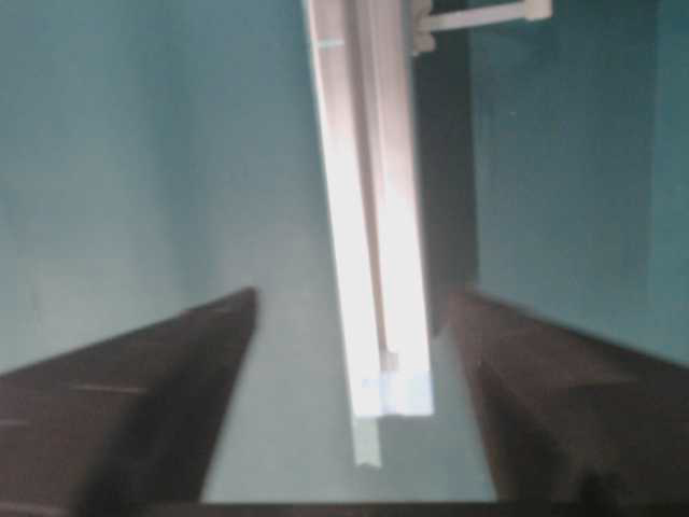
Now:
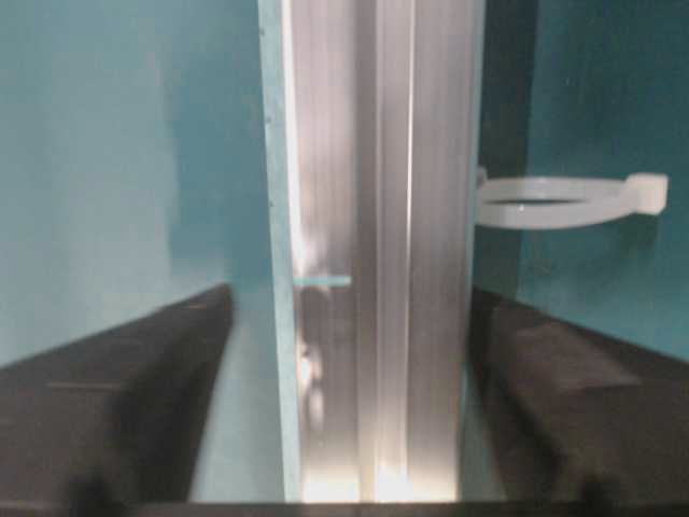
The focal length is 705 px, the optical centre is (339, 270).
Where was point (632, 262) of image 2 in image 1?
[538, 62]
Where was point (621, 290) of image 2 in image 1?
[533, 82]
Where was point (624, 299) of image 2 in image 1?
[536, 89]
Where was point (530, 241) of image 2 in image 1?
[469, 53]
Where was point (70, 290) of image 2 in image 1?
[186, 112]
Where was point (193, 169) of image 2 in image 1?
[256, 24]
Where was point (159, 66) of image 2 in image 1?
out of view
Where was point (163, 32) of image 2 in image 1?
out of view
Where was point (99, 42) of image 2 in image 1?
out of view
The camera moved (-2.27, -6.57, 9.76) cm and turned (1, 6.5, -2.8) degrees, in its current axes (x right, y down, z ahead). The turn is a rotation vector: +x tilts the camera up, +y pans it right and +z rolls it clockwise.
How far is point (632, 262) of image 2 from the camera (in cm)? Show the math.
In image 1: (538, 62)
Lens distortion: small
Corrected for the turn = (538, 62) rotated by (-1, -6.5, 2.8) degrees = (462, 88)
Parallax in y = 88 - 262 = -174 px
Pixels from centre = 88 - 270 = -182 px
Depth = (focal length * move down - pixels from centre * move ahead) / parallax = (705 * (-6.57) - (-182) * 9.76) / (-174) = (-4631.85 - (-1776.32)) / (-174) = -2855.53 / (-174) = 16.4 cm
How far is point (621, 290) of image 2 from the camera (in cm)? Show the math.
In image 1: (533, 82)
Lens distortion: small
Corrected for the turn = (533, 82) rotated by (-1, -6.5, 2.8) degrees = (457, 107)
Parallax in y = 107 - 290 = -183 px
Pixels from centre = 107 - 270 = -163 px
Depth = (focal length * move down - pixels from centre * move ahead) / parallax = (705 * (-6.57) - (-163) * 9.76) / (-183) = (-4631.85 - (-1590.88)) / (-183) = -3040.97 / (-183) = 16.6 cm
